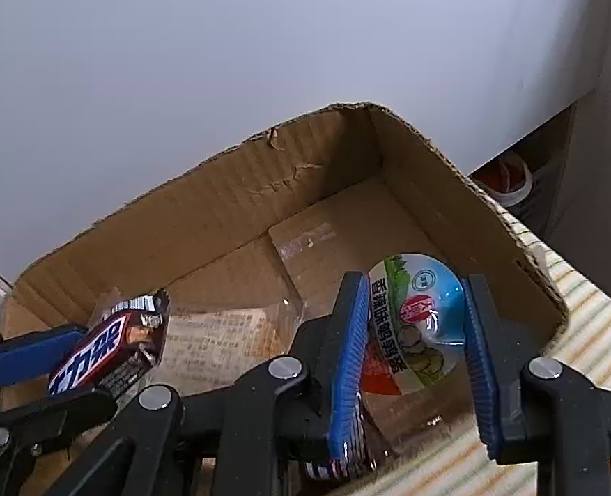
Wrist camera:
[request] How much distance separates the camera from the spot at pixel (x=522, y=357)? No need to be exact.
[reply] 8 centimeters.
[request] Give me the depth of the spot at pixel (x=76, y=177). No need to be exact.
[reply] 23 centimeters.
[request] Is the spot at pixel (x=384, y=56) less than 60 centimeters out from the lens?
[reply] Yes.
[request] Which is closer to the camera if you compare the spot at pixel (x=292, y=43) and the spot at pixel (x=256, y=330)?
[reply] The spot at pixel (x=256, y=330).
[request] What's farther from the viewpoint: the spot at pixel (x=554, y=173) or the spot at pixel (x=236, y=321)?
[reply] The spot at pixel (x=554, y=173).
